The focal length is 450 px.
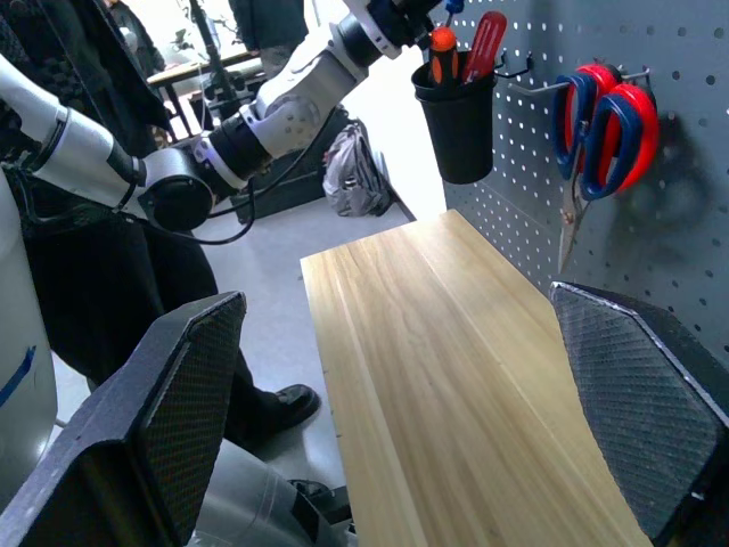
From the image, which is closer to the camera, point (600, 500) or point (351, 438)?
point (600, 500)

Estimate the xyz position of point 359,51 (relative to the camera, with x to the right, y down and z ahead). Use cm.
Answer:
(0.1, -18.3, 37.0)

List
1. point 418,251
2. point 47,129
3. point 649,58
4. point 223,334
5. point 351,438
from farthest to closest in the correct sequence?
point 418,251 > point 351,438 > point 47,129 > point 649,58 > point 223,334

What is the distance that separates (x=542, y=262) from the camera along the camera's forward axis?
531 mm

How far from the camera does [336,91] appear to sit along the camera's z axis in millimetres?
393

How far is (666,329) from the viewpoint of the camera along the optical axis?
0.230 ft

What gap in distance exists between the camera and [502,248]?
24.74 inches

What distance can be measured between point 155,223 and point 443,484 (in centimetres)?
34.1

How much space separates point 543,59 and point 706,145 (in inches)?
6.61

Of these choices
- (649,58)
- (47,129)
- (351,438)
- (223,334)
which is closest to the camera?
(223,334)

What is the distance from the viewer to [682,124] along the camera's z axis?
10.75 inches

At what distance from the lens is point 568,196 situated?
36.6 cm

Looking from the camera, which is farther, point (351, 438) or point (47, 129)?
point (351, 438)

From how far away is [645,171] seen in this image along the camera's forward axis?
11.72 inches

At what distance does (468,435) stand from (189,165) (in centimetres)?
35.2

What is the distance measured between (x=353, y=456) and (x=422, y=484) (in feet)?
0.24

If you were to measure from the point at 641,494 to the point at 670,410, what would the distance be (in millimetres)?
18

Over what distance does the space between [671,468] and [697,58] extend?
27.9 centimetres

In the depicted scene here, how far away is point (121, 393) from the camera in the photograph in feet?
0.21

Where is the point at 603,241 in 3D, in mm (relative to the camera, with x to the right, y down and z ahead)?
(222, -29, 404)

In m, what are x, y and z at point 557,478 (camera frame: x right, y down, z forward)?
(0.159, 0.163, 0.355)

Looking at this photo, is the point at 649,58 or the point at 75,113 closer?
the point at 649,58

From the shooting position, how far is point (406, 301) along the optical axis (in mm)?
598
